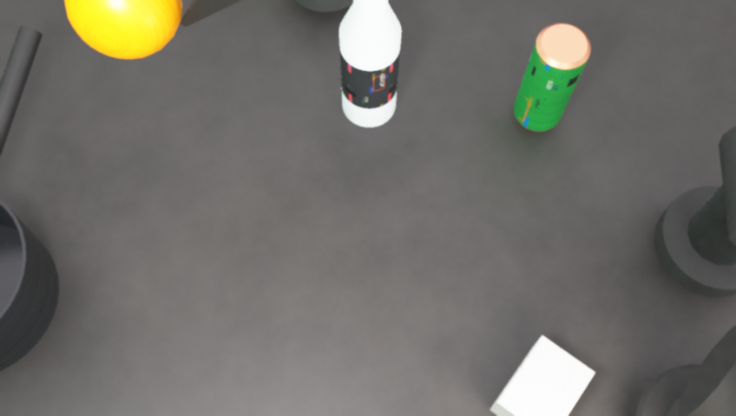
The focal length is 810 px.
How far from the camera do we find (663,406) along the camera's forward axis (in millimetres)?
746

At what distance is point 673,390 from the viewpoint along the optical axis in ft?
2.47

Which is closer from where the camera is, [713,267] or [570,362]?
[570,362]

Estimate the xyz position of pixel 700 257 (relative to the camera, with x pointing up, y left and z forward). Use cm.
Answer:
(-5.0, -33.1, 80.4)

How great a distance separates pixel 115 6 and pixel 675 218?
1.927 feet

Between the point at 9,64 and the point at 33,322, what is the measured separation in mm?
253

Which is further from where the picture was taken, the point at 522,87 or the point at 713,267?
the point at 522,87

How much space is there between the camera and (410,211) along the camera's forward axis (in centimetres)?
85.9

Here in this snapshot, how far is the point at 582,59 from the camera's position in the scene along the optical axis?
77.8 centimetres

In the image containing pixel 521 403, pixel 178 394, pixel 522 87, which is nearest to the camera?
pixel 521 403

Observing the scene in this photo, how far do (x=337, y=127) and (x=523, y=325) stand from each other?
29.4 cm

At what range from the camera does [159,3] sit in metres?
0.50

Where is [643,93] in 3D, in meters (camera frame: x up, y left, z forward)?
(0.131, -0.313, 0.918)

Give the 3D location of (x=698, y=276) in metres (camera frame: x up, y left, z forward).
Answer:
(-0.068, -0.325, 0.797)

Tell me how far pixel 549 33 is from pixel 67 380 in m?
0.58

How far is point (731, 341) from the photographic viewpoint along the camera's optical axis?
62.9cm

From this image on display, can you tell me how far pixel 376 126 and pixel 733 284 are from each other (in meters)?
0.40

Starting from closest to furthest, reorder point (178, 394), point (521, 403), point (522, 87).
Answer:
point (521, 403), point (178, 394), point (522, 87)

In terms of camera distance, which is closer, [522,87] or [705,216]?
[705,216]

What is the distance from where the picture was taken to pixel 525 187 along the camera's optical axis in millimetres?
871

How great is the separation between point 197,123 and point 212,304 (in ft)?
0.69

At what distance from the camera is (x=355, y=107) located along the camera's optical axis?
0.87 metres

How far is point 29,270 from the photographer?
2.433 ft
